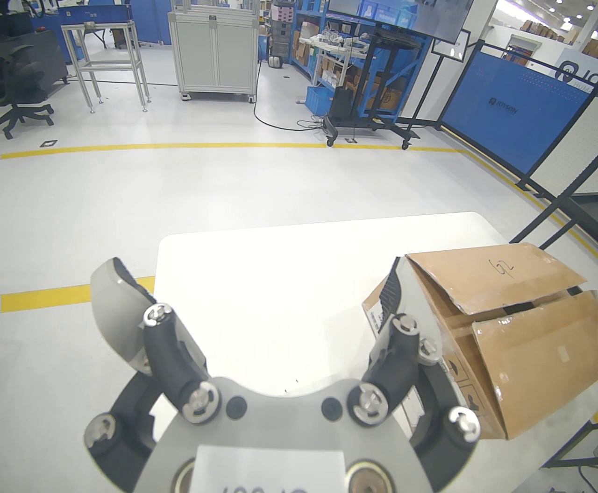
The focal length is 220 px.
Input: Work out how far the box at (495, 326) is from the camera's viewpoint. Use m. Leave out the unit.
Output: 0.247
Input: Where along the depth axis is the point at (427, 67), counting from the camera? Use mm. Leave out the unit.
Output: 2645
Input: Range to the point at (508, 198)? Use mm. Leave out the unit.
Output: 2182
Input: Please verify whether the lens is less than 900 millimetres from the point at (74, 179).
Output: nope
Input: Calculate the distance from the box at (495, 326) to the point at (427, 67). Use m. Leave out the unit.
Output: 3.726
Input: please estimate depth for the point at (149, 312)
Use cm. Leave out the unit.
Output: 8.4
